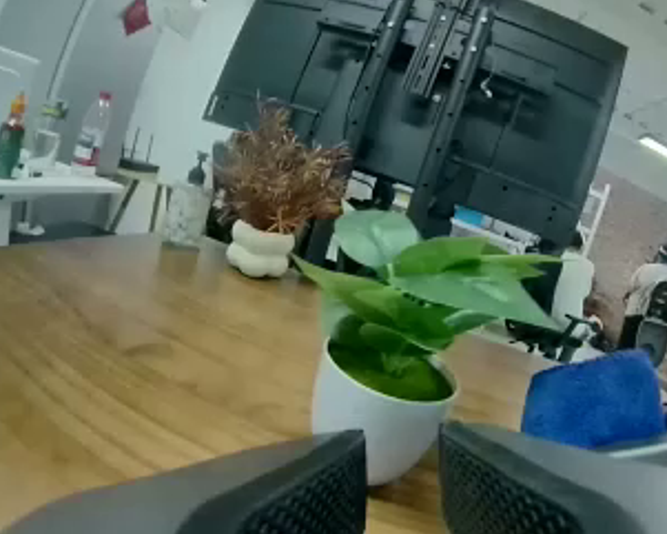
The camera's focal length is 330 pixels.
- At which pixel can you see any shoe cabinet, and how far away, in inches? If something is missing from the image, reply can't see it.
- can't see it
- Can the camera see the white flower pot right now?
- yes
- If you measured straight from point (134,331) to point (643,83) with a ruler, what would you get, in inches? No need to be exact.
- The distance is about 157 inches.
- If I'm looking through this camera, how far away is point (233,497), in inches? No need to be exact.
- About 3 inches from the camera.
